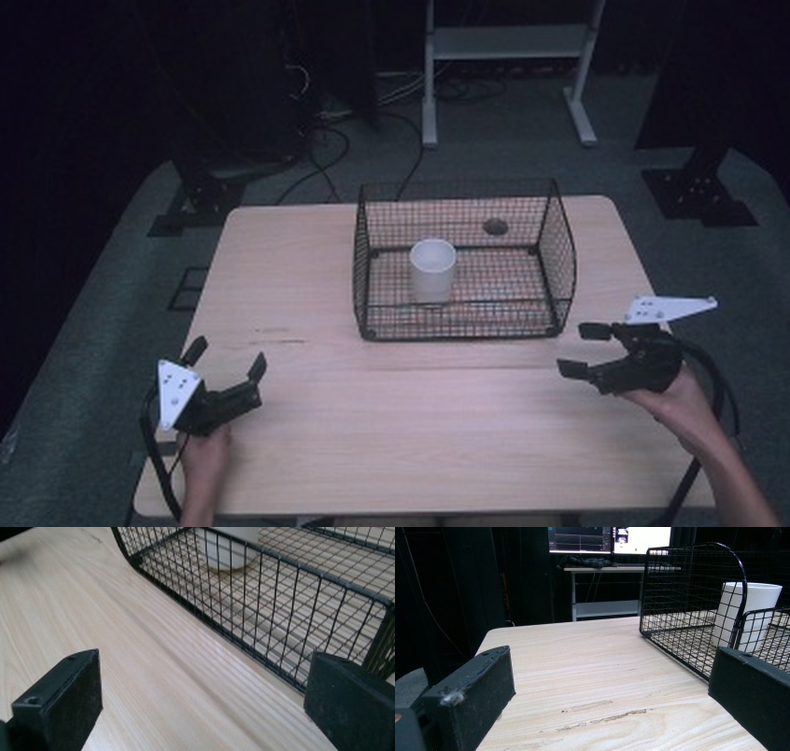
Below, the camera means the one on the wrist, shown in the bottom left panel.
The surface at <263, 739> or the surface at <266, 666>, which one's closer?
The surface at <263, 739>.
The surface at <330, 750> and the surface at <109, 568>: which one is nearer to the camera?
The surface at <330, 750>.
Estimate the camera's range to the surface at <91, 639>.
About 28 centimeters.
Give me the depth of the surface at <140, 547>.
About 40 centimeters.
Depth of the surface at <156, 743> from the viewer?
About 20 centimeters.
